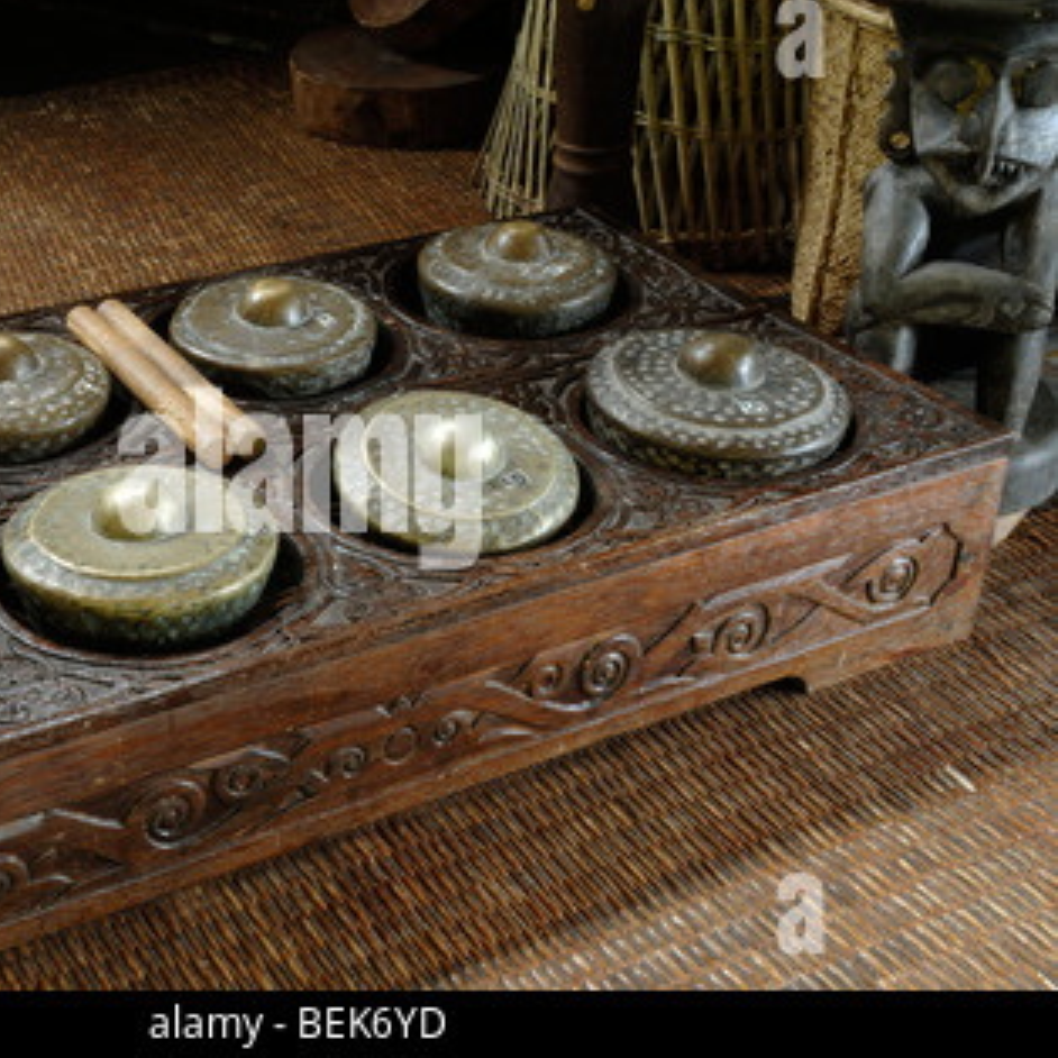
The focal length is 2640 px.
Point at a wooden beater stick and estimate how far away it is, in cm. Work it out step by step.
Location: (187, 375)
Edges: (102, 301), (261, 449)
Span in pixels = √((261 − 102)² + (449 − 301)²) = 217 px
Physical span ≈ 14.3 cm
Depth = focal length × physical span ÷ span in pixels = 2640 × 14.3 ÷ 217 = 174.0 cm
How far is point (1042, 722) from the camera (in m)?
1.822
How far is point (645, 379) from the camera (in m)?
1.778
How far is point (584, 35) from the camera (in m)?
2.162
